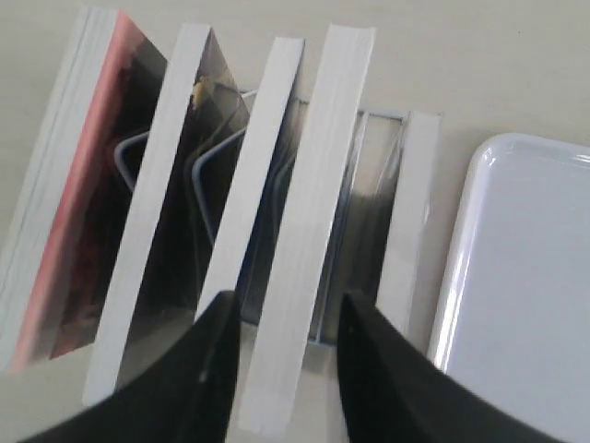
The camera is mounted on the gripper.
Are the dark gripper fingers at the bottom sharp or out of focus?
Out of focus
Determine the distance from the surface at (x=164, y=363) to the thicker grey-spined book near (x=318, y=185). No need to be exact.
10 centimeters
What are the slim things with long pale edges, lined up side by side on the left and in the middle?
Books
Give me the range from the camera to the thicker grey-spined book near (x=318, y=185). No need to be exact.
16 centimeters
Does the surface at (x=164, y=363) sit beyond the 4 centimeters mark from the camera? Write 1 for yes and 0 for no.
1
How far is the surface at (x=176, y=329) from where the picture was taken? No need to be exact.
23 centimeters
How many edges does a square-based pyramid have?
Eight
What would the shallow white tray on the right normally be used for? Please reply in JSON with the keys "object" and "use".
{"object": "white tray", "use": "holding or carrying items"}
